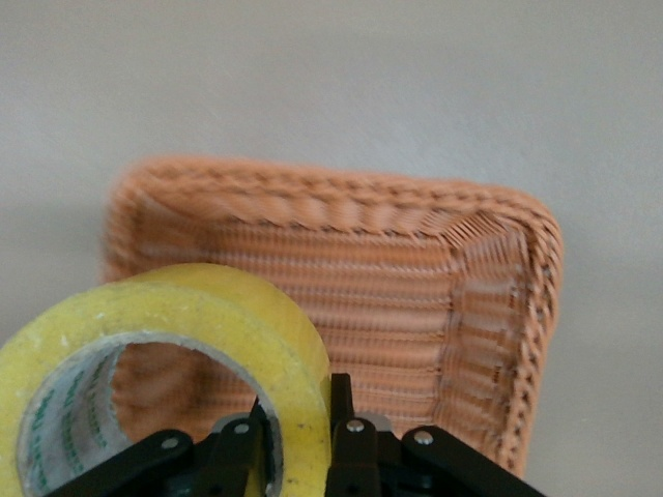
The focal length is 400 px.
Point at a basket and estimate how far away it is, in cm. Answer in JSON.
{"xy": [497, 281], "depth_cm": 23.1}
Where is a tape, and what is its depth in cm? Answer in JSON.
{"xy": [208, 316], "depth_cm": 11.5}
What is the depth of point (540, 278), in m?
0.207
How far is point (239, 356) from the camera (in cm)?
11.7
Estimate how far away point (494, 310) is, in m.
0.233
